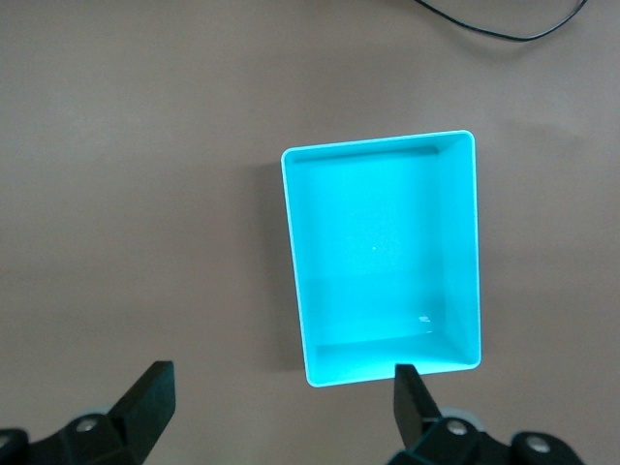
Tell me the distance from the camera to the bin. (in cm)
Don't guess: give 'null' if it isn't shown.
51.7 centimetres

